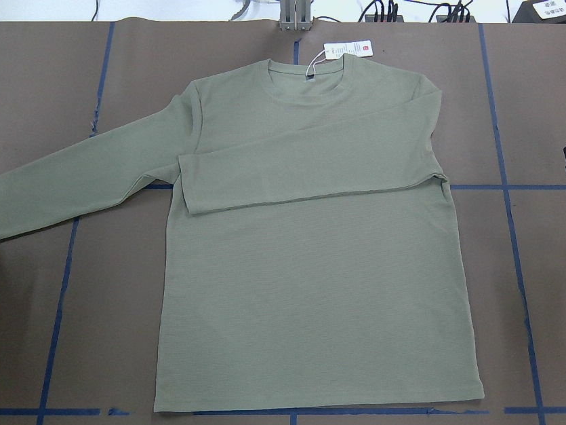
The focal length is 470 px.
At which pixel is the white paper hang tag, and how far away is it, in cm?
(360, 47), 101.8 cm
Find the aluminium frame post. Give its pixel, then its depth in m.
(293, 15), 0.989 m
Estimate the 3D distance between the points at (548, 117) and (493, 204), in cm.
24.3
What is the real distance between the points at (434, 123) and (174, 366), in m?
0.662
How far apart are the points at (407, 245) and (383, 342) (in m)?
0.183
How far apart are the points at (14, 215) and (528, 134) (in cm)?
99.3
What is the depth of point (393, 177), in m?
0.902
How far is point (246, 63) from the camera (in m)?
1.004
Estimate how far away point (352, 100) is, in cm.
96.9
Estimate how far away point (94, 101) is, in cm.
96.7
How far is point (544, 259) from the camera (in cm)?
85.4
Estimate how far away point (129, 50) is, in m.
0.995
